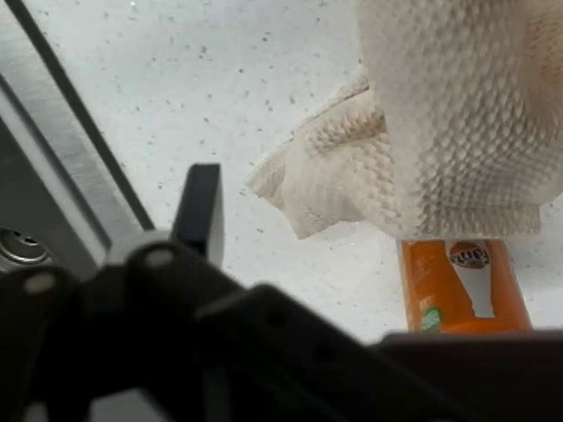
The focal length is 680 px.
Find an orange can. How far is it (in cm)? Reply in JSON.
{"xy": [463, 300], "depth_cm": 32.9}
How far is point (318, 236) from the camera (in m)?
0.398
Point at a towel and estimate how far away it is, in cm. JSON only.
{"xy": [434, 153], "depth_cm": 26.8}
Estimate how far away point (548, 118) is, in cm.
26.3
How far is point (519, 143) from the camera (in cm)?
26.2
